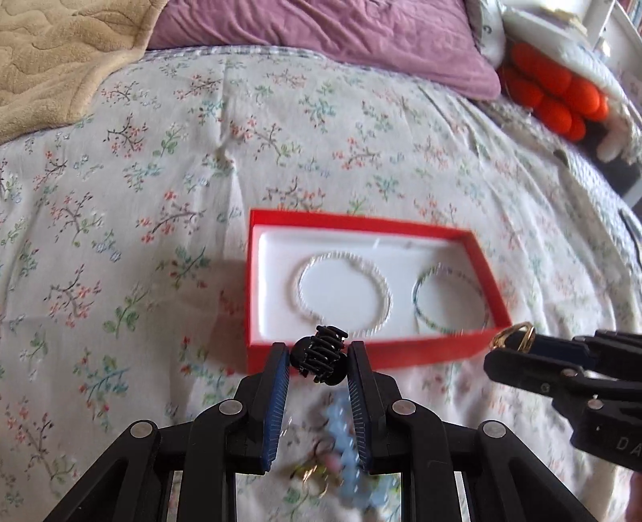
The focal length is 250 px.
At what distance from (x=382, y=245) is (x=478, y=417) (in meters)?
0.158

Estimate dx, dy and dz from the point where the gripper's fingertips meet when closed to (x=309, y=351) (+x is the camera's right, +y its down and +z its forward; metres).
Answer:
(-0.004, -0.003, -0.017)

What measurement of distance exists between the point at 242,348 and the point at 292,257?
70mm

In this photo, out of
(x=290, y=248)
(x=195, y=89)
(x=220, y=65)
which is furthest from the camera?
(x=220, y=65)

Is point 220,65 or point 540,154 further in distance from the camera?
point 540,154

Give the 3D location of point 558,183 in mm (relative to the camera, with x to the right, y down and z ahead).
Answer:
(428, -157, 386)

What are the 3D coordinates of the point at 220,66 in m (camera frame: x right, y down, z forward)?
(-0.142, -0.286, 0.321)

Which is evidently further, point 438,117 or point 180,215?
point 438,117

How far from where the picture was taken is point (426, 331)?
186 millimetres

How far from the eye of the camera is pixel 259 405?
0.079 metres

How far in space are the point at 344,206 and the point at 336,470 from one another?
222 mm

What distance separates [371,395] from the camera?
0.276 ft

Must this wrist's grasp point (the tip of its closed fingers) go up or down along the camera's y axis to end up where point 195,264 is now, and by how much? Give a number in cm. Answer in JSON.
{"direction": "up", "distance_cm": 3.9}

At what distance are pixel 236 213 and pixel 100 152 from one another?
202mm

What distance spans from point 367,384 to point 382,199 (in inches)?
9.21

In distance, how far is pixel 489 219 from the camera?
320mm

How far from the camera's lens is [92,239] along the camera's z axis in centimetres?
19.4

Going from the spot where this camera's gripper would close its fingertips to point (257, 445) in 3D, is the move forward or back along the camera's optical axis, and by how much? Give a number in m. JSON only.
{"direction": "back", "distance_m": 0.064}

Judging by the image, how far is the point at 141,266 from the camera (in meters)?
0.194

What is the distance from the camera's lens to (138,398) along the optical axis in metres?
0.146

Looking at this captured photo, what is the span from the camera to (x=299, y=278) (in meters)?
0.187

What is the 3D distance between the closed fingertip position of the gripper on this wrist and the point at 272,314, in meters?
0.047

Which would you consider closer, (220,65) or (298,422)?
(298,422)

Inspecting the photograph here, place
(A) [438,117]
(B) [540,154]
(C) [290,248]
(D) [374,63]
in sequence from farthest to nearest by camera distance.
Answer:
1. (D) [374,63]
2. (B) [540,154]
3. (A) [438,117]
4. (C) [290,248]

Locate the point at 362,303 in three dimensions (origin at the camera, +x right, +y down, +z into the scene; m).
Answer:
(0.027, 0.022, 0.188)

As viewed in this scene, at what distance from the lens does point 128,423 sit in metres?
0.135

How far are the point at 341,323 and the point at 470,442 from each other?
0.117 meters
